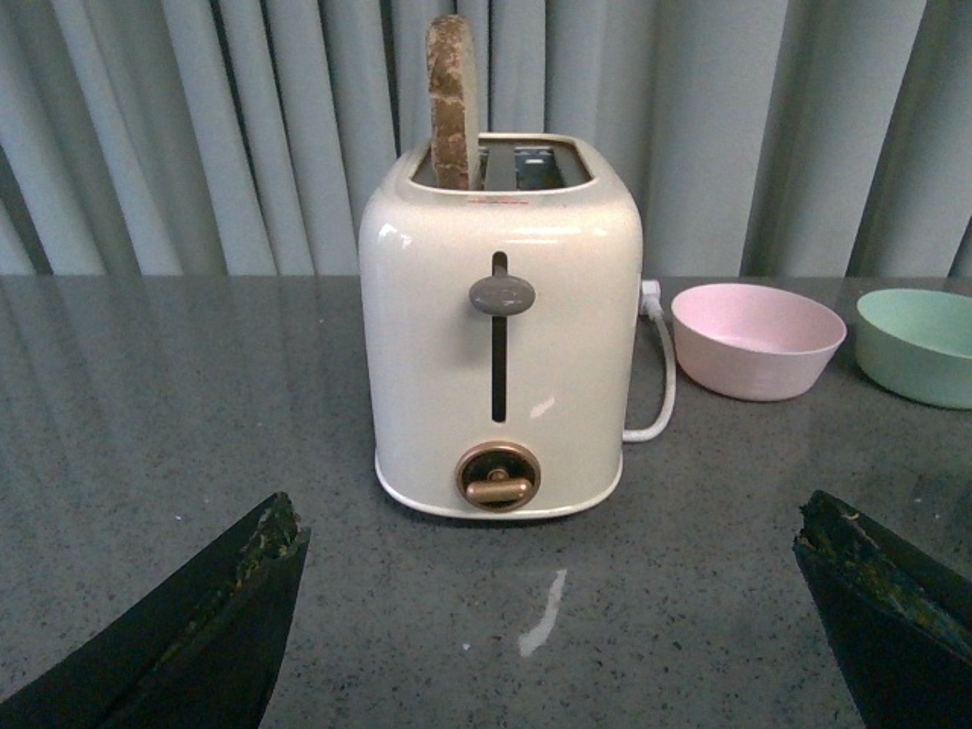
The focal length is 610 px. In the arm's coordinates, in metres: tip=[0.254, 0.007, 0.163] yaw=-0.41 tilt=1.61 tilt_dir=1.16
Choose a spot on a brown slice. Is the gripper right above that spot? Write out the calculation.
Brown slice: at (450, 52)
Spot straight below the gripper: below the image
Error right in the image ≈ -0.028 m
Error up in the image ≈ 0.234 m
Image right, in the arm's axes = (cos(yaw), sin(yaw)) = (cos(-0.41), sin(-0.41)) = (0.917, -0.399)
Image up, in the arm's axes = (-sin(yaw), cos(yaw)) = (0.399, 0.917)
Move = error right × image right + error up × image up = -0.028 × (0.917, -0.399) + 0.234 × (0.399, 0.917) = (0.068, 0.226) m
New position = tip + move = (0.254, 0.007) + (0.068, 0.226) = (0.322, 0.233) m
Distance to move = √(0.068² + 0.226²) = 0.236 m
Lined up (within 0.02 m)? 0.236 ≥ 0.02, so no
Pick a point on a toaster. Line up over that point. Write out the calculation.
Toaster: at (501, 289)
Spot straight below the gripper: below the image
Error right in the image ≈ -0.004 m
Error up in the image ≈ 0.124 m
Image right, in the arm's axes = (cos(yaw), sin(yaw)) = (cos(-0.41), sin(-0.41)) = (0.917, -0.399)
Image up, in the arm's axes = (-sin(yaw), cos(yaw)) = (0.399, 0.917)
Move = error right × image right + error up × image up = -0.004 × (0.917, -0.399) + 0.124 × (0.399, 0.917) = (0.046, 0.115) m
New position = tip + move = (0.254, 0.007) + (0.046, 0.115) = (0.300, 0.122) m
Distance to move = √(0.046² + 0.115²) = 0.124 m
Lined up already (within 0.02 m)? 0.124 ≥ 0.02, so no
